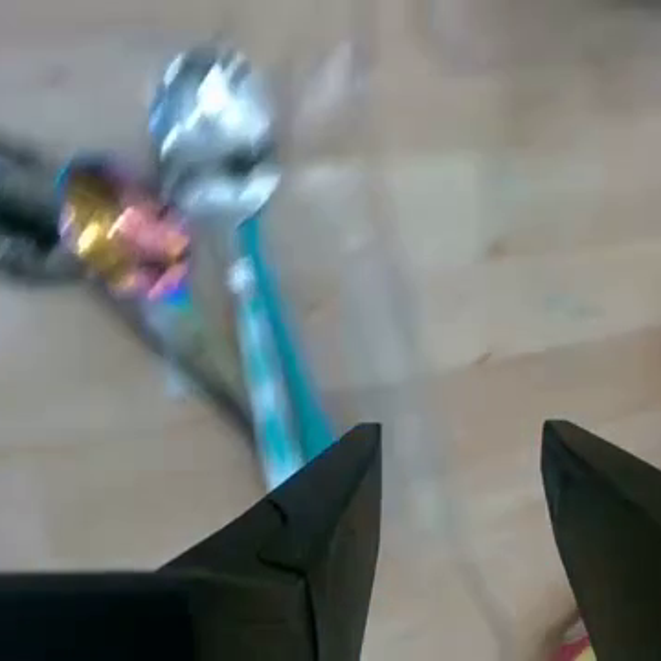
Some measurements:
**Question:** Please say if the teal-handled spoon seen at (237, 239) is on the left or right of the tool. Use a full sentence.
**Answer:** In the photo, the teal-handled spoon seen at (237, 239) is found to the left of the gripper.

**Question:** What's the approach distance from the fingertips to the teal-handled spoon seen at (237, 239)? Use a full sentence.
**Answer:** Depth-wise, along the approach, the teal-handled spoon seen at (237, 239) lies in front of the fingers by 4.4 inches.

